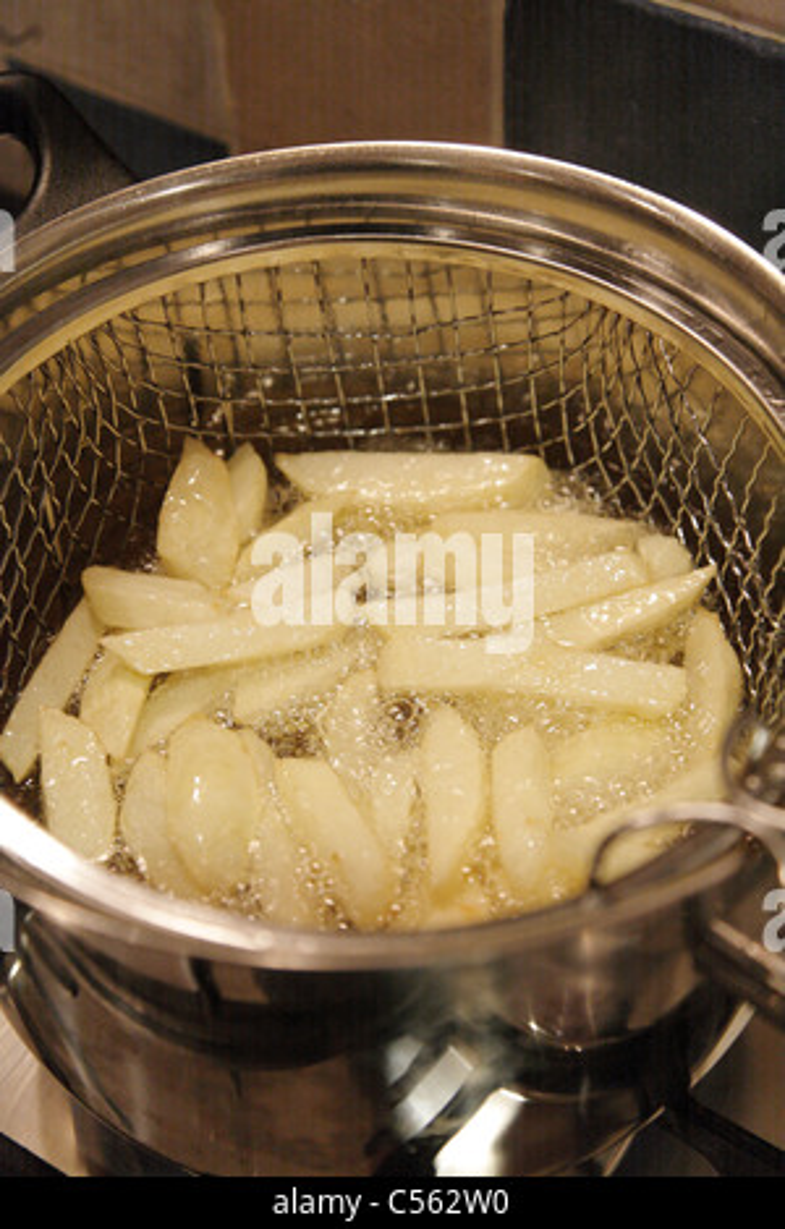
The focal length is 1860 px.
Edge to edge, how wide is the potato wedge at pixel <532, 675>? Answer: approximately 0.013 meters
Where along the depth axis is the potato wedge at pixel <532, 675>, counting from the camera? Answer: approximately 0.476 meters
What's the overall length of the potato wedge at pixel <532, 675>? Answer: approximately 0.078 meters
